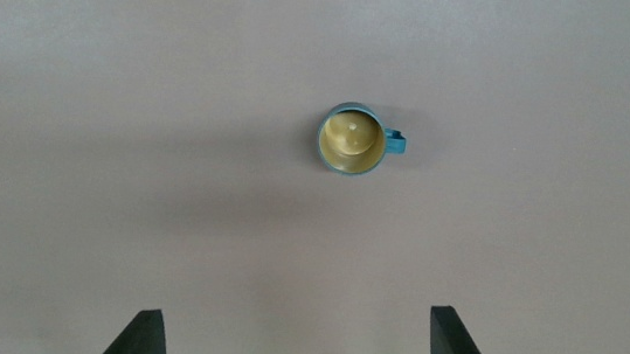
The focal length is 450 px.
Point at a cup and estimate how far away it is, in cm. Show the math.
Location: (354, 140)
Endpoints: (335, 171), (378, 117)
Size in the image = sqrt((378 - 335)^2 + (171 - 117)^2) = 69 px
Real size: about 9.1 cm
Depth = focal length * real size / size in the image = 450 * 9.1 / 69 = 59.3 cm
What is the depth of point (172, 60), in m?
0.621
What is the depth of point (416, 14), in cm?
58.8
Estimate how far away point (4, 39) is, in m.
0.631
